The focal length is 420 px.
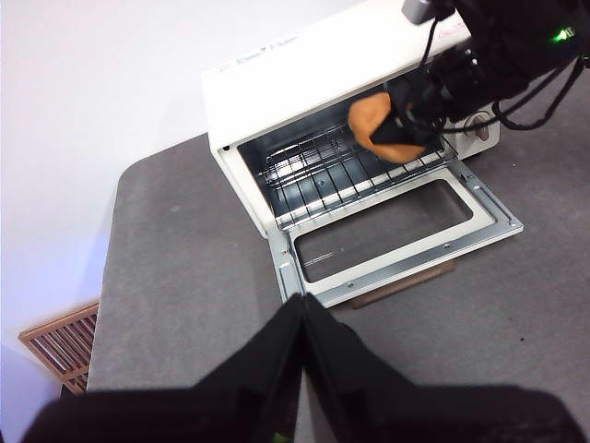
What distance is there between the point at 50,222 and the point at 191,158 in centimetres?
38.7

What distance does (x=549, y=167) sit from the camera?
57.3 cm

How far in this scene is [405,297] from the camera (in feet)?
1.690

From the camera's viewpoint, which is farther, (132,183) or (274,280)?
(132,183)

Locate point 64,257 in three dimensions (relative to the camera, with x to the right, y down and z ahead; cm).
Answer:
(-59.2, 8.7, 104.7)

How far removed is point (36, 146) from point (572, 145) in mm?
956

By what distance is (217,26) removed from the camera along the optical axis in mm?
796

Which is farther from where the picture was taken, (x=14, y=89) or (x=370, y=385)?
(x=14, y=89)

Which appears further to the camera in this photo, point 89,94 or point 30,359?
point 30,359

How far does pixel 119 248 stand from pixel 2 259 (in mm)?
455

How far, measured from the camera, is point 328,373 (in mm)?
83

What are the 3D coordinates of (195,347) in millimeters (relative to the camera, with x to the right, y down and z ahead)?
(-143, 169, 565)

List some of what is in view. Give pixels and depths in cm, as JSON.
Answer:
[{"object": "cream-white oven", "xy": [277, 65], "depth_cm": 57.3}, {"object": "potato", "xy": [373, 119], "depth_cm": 48.7}]

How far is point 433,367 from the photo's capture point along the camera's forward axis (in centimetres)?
45.0

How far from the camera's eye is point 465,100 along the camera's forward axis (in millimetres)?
408

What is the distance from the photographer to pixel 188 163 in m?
0.869

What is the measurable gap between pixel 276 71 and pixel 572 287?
1.442 ft

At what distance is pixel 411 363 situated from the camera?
461mm
